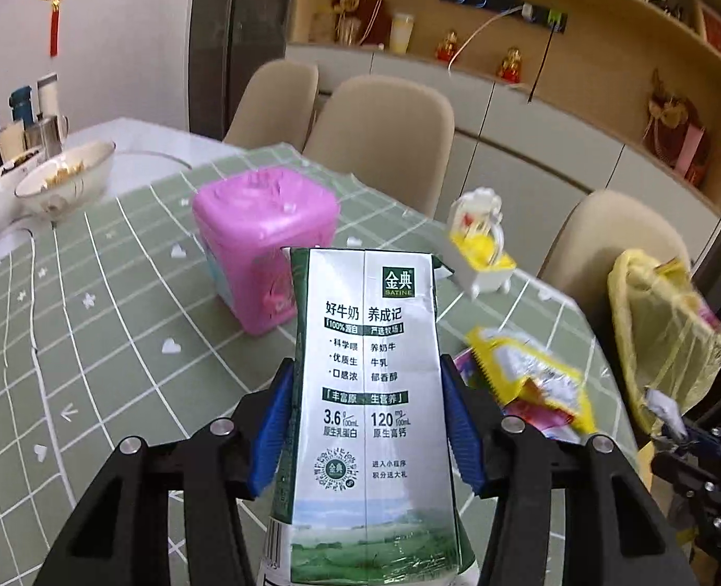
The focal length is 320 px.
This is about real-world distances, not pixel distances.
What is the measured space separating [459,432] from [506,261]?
250mm

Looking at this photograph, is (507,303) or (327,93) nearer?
(507,303)

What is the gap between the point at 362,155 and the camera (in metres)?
0.846

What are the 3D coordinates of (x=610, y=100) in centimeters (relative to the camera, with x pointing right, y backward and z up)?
(87.5, -70.6, 67.1)

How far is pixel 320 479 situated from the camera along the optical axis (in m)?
0.087

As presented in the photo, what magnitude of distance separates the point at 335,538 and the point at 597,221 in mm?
440

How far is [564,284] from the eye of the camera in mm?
346

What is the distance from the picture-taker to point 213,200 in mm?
176

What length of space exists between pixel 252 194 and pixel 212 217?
0.094 feet

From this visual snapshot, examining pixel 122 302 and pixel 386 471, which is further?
pixel 122 302

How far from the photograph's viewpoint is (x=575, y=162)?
2.340 ft

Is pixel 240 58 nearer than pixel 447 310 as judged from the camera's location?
No

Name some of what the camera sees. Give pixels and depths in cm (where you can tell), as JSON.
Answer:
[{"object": "milk carton", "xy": [368, 425], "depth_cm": 9.8}, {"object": "table", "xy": [81, 373]}, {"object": "pink box", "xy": [263, 237], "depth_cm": 16.3}]

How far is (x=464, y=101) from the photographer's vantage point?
0.804m

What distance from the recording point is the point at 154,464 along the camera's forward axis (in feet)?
0.204

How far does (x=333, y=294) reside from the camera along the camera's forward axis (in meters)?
0.124

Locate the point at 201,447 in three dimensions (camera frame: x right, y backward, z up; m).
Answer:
(-0.040, -0.066, -0.039)

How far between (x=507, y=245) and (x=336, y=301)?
1002 millimetres
